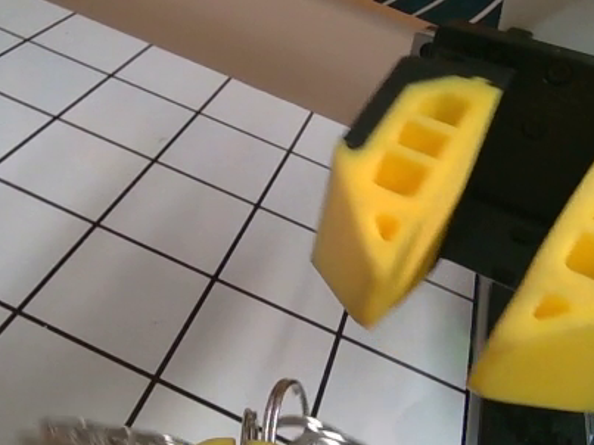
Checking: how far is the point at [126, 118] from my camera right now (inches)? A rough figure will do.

21in

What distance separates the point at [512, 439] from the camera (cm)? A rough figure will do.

39cm

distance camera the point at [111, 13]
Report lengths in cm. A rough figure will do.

72cm

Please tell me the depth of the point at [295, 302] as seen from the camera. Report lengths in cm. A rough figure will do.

44cm

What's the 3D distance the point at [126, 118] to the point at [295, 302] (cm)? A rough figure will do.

25cm

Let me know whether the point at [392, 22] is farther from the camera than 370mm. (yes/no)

yes

